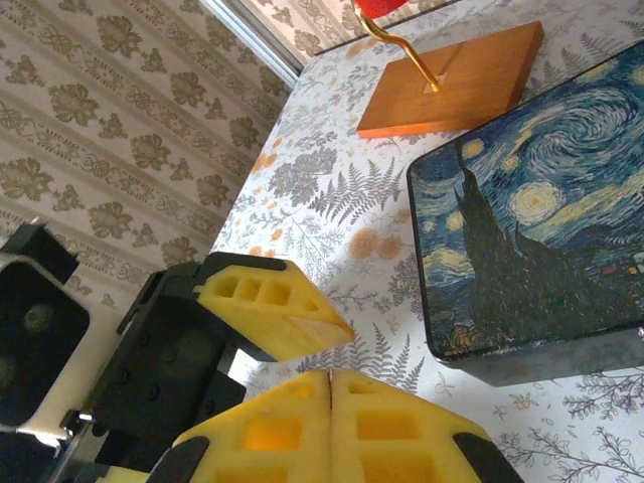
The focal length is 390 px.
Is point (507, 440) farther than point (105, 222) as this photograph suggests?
No

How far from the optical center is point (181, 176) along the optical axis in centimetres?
75.2

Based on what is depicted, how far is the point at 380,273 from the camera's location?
42.4cm

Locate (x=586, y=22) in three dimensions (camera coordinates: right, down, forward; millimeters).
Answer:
(262, -219, 389)

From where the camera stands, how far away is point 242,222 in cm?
68.6

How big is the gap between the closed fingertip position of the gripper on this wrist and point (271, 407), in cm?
2.4

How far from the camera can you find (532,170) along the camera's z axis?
0.260 m

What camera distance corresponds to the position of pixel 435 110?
17.96 inches

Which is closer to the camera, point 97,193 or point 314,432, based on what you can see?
point 314,432

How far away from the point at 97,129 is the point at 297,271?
649mm

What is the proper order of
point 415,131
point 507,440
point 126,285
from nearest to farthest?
point 507,440, point 415,131, point 126,285

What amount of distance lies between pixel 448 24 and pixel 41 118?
625 mm

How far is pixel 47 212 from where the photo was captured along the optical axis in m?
0.621

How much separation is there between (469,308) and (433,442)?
0.201 metres

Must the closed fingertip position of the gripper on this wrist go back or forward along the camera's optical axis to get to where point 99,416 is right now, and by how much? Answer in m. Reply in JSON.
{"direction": "forward", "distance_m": 0.048}

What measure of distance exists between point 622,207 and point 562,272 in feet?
0.153

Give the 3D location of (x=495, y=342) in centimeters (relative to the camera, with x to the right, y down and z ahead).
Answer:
(9.9, 5.9, 22.8)

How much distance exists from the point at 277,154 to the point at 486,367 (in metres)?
0.553

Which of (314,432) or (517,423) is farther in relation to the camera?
(517,423)

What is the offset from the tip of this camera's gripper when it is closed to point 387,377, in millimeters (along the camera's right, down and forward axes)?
(57, 91, 269)

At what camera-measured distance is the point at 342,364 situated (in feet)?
1.322

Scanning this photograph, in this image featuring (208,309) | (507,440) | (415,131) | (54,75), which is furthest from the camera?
(54,75)

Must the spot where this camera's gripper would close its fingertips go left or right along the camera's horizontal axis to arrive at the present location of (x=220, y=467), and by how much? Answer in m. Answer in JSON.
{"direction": "left", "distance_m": 0.017}

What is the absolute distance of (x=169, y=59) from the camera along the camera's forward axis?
0.716 m

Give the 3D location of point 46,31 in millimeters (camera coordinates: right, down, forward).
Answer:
(-428, -322, 598)

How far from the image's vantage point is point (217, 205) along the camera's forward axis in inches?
31.71

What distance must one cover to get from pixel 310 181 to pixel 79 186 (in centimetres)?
38.8
